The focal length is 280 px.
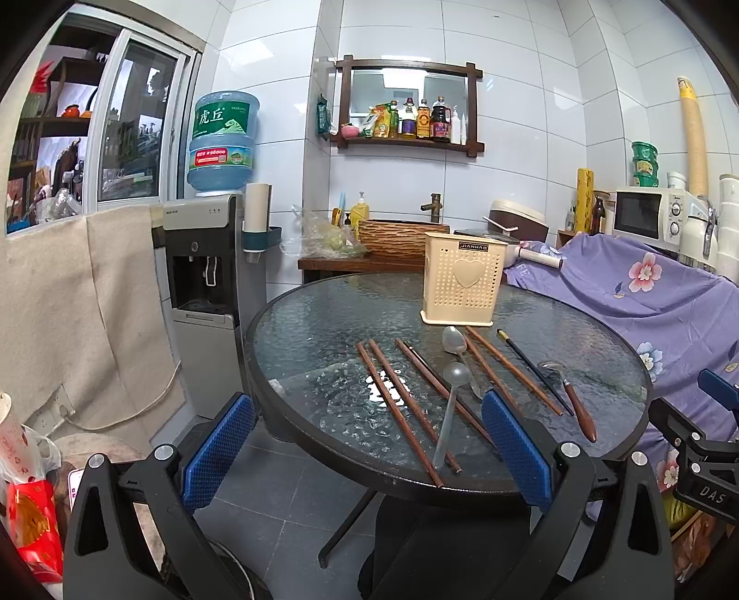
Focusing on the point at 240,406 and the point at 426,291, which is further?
the point at 426,291

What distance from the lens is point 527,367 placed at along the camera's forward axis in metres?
0.35

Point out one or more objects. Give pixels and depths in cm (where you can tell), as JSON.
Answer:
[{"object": "wooden-handled fork", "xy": [578, 406], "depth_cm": 24.4}, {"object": "black chopstick", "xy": [531, 365], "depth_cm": 35.4}, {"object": "steel spoon", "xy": [455, 344], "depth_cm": 39.7}, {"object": "round glass table", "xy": [614, 369]}, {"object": "purple floral cloth", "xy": [647, 296]}, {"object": "translucent ladle", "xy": [451, 411], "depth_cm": 26.7}]

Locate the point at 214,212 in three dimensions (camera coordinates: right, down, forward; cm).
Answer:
(-50.2, -31.8, 78.2)

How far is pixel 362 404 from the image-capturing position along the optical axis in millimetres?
288

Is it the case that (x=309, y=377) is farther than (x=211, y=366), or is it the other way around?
(x=211, y=366)

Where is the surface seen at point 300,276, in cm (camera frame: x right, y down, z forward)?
(-28.2, -14.0, 114.0)

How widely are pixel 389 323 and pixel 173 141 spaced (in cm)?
114.0

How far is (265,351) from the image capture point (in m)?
0.38

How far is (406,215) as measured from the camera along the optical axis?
1398 mm

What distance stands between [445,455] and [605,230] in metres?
1.39

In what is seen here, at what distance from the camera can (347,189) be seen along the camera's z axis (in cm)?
138.1

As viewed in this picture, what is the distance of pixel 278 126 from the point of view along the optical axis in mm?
928

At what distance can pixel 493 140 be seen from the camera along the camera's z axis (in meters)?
1.20

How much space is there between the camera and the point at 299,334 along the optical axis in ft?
1.44

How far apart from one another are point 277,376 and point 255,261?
0.71 metres

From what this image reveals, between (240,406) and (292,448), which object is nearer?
(240,406)

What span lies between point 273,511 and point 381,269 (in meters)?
0.95
